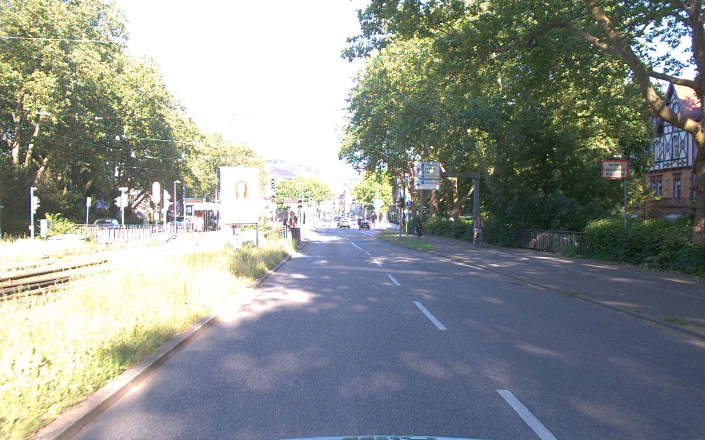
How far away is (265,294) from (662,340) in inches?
295

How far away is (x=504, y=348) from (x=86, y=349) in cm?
471

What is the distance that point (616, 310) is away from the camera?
11.0 m

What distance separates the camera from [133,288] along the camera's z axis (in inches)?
353

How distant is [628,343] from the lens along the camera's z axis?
25.6 feet

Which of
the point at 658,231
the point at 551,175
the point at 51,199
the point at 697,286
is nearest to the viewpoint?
the point at 697,286

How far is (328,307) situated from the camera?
10.6m

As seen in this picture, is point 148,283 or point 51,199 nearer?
point 148,283

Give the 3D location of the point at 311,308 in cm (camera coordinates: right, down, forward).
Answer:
(-82, 155, 1049)

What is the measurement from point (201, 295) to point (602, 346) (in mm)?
6401

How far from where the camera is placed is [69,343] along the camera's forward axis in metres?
6.03

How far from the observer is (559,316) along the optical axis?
9.97 m

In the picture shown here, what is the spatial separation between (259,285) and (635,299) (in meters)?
8.04

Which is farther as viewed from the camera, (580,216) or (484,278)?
(580,216)

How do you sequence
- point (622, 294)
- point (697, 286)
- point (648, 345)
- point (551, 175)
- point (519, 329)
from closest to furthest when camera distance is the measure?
point (648, 345)
point (519, 329)
point (622, 294)
point (697, 286)
point (551, 175)

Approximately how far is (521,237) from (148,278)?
24.6 meters

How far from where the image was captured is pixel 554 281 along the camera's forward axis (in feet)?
50.6

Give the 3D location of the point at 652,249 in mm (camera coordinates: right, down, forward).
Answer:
(9434, 1020, 19021)

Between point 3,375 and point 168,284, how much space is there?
4.16 m

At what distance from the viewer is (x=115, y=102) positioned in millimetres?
51769

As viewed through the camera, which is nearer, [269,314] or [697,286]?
[269,314]

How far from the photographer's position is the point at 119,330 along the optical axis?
6.80 metres

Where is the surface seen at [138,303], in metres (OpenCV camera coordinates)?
(-3.14, 1.18, 8.47)
